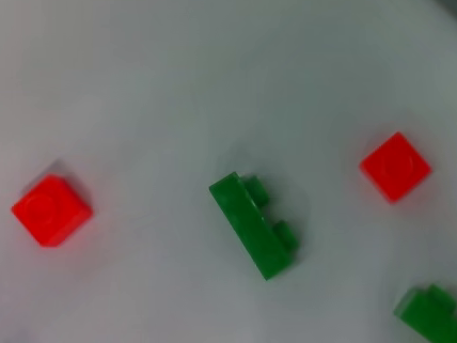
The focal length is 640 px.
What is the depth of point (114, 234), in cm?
19.8
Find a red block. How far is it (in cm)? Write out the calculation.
Location: (51, 212)
Endpoints: (32, 190), (71, 232)
Apparent size = √((71 - 32)² + (232 - 190)²) = 57 px
True size ≈ 1.7 cm
Depth = focal length × true size / apparent size = 640 × 1.7 / 57 = 19.1 cm
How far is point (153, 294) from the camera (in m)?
0.20
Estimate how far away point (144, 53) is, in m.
0.21
